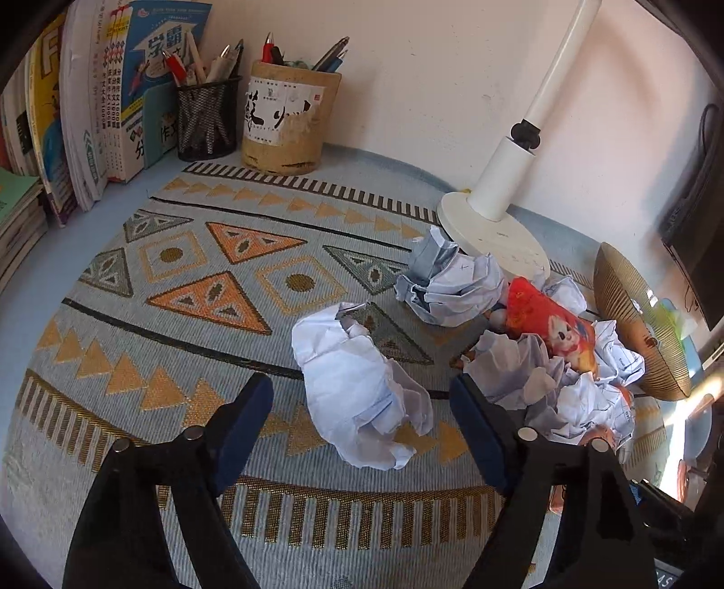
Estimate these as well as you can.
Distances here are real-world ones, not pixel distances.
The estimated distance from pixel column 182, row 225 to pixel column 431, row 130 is 30.8 cm.
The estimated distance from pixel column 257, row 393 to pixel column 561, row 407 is 15.7 cm.
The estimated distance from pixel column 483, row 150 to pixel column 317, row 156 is 22.2 cm.
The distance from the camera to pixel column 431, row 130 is 30.2 cm.
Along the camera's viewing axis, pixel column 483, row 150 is 31.0 cm out.
